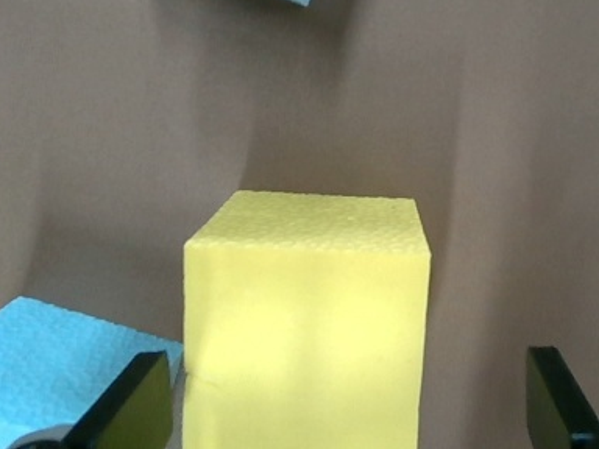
The Euclidean distance from the gripper fingertips to the yellow block at (304, 334) is 2.5 cm.
